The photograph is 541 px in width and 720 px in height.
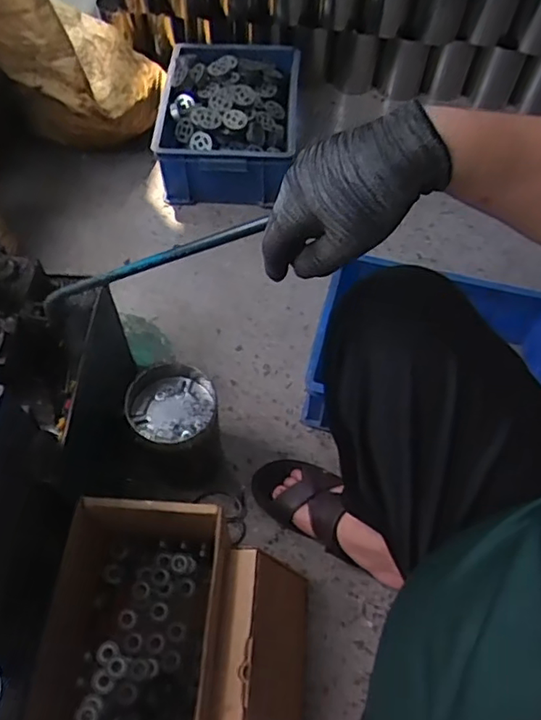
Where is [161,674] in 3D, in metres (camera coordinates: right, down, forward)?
(-0.151, 0.435, 0.788)

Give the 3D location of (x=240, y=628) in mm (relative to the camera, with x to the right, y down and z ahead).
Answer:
(-36, 321, 681)

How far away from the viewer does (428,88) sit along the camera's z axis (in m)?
1.641

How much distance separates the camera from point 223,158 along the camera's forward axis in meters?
1.233

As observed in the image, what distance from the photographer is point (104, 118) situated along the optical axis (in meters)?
1.267

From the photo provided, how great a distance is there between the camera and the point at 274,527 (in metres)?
0.925

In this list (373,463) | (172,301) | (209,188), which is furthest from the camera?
(209,188)

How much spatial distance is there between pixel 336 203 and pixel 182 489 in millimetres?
676

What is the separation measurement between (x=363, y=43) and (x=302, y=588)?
1.338 m

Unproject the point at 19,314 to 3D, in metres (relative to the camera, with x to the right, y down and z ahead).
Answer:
(-0.310, -0.057, 0.701)

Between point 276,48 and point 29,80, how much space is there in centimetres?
62.7

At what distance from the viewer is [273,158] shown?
48.48 inches

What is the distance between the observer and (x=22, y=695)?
74.2 centimetres

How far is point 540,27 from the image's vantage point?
1443 millimetres

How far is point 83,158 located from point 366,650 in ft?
4.039

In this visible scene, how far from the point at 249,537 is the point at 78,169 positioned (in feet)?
3.201

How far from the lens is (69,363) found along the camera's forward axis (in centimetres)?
78.1

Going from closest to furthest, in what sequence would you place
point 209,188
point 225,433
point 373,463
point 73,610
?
point 373,463 → point 73,610 → point 225,433 → point 209,188

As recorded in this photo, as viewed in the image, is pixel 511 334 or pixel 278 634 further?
pixel 511 334

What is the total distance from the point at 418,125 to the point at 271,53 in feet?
4.115

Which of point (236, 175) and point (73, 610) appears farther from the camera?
point (236, 175)

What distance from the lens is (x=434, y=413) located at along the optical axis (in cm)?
55.9

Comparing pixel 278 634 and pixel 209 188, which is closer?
pixel 278 634
